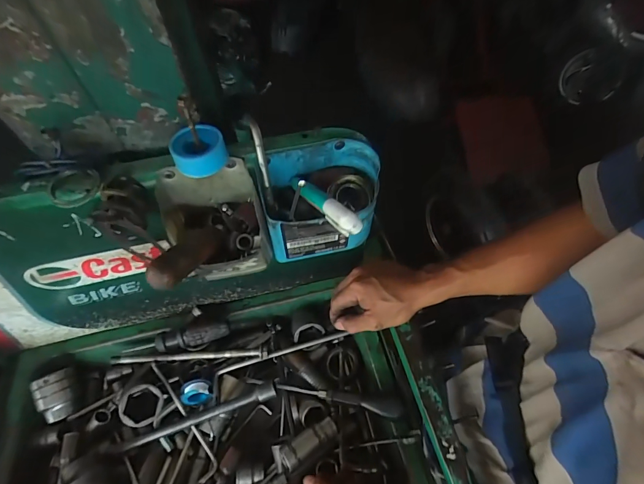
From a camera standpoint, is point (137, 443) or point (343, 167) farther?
point (137, 443)

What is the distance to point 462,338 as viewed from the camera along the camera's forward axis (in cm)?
55.4

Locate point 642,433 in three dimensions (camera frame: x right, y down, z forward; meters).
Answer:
(0.195, 0.117, 0.215)

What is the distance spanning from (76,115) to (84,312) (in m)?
0.310

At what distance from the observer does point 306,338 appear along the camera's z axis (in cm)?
57.1

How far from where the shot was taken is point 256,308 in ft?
1.869

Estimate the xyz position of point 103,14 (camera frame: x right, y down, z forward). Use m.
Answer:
(-0.144, -0.150, 0.233)

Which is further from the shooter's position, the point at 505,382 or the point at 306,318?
the point at 306,318

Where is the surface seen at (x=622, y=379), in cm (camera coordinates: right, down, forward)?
(20.2, 9.3, 23.8)

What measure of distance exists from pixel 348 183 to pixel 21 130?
0.941ft

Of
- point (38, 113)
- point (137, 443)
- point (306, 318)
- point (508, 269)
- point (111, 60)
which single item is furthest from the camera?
point (306, 318)

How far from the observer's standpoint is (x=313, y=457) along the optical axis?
1.496ft

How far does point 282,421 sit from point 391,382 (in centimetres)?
17.3

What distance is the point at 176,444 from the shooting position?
496 millimetres

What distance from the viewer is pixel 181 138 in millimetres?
303

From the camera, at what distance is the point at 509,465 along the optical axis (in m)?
0.369

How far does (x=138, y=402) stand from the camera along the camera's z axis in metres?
0.483

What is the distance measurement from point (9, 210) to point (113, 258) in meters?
0.116

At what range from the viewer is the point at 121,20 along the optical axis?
9.34 inches

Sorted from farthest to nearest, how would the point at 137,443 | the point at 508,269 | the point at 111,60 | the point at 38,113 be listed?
the point at 137,443 → the point at 508,269 → the point at 38,113 → the point at 111,60

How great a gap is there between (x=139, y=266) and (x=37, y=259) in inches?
3.87

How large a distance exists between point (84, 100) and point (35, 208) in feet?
0.353

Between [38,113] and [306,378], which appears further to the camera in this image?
[306,378]
